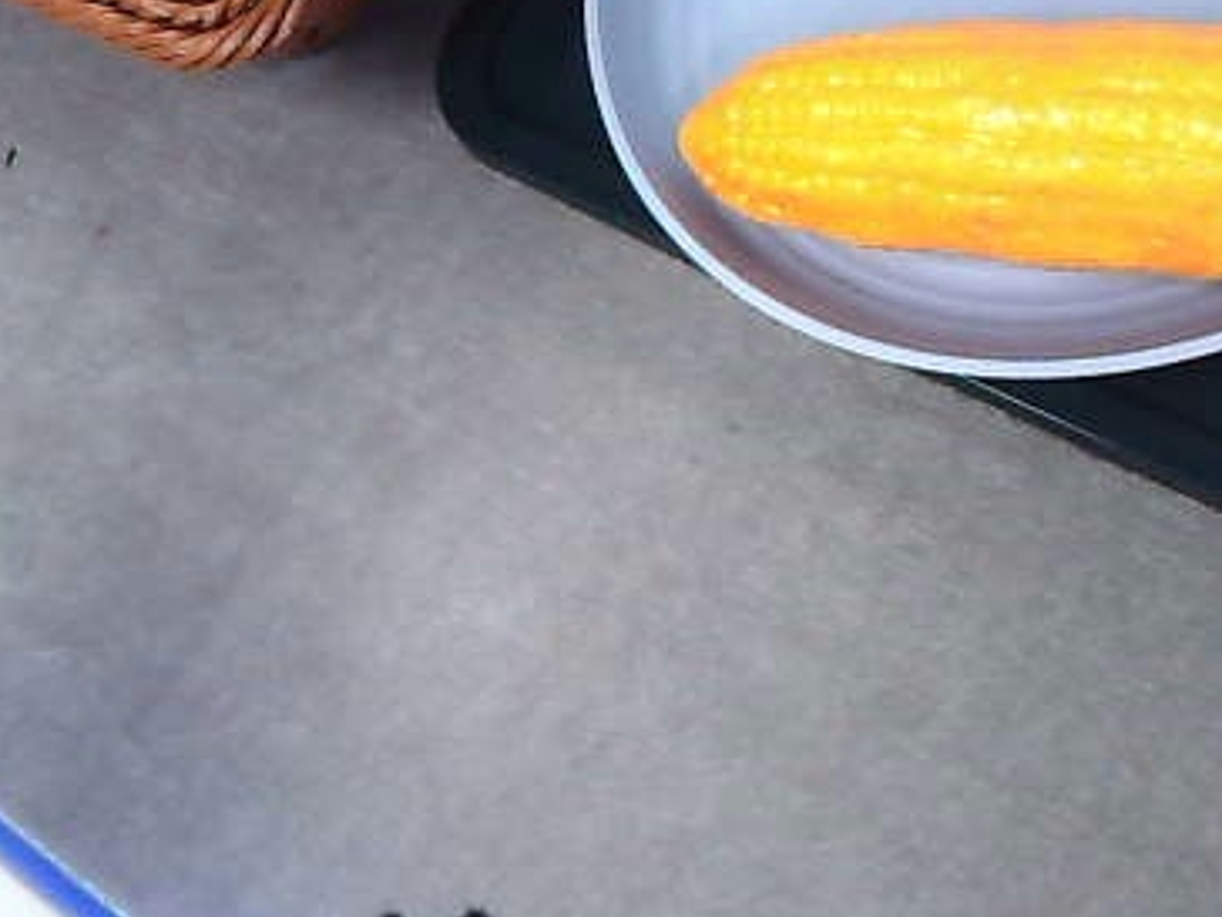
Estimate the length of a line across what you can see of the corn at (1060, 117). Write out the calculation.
Actual span ≈ 4.5 cm
Endpoints: (1052, 262), (1066, 24)
Apparent span = √((1066 − 1052)² + (262 − 24)²) = 238 px
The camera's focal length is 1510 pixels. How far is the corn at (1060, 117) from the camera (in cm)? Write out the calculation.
Depth = focal length × actual span ÷ apparent span = 1510 × 4.5 ÷ 238 = 28.6 cm
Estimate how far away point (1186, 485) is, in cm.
29.9
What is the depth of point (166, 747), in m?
0.381
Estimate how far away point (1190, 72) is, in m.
0.272
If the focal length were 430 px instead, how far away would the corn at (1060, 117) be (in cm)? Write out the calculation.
Depth = focal length × actual span ÷ apparent span = 430 × 4.5 ÷ 238 = 8.1 cm
